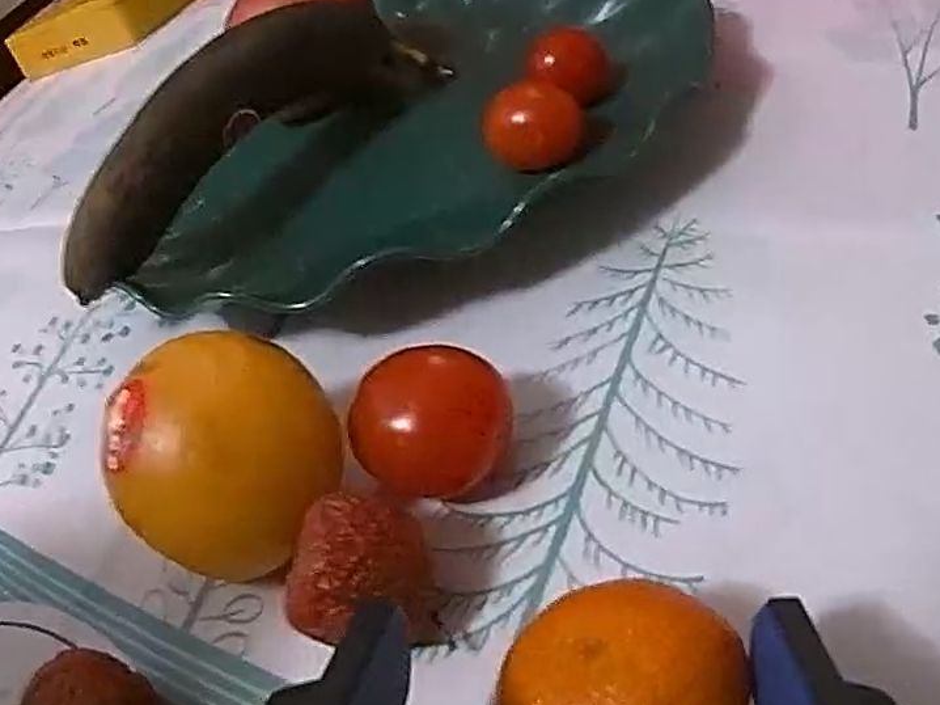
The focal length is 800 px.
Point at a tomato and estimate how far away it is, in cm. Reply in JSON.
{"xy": [431, 421], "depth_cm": 15.9}
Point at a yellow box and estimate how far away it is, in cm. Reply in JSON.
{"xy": [105, 22], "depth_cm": 47.9}
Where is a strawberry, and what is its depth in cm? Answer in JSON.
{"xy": [356, 565], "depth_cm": 14.0}
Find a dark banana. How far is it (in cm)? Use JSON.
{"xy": [223, 121], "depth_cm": 22.6}
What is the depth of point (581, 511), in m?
0.167
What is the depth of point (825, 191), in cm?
21.3
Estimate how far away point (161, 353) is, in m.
0.152
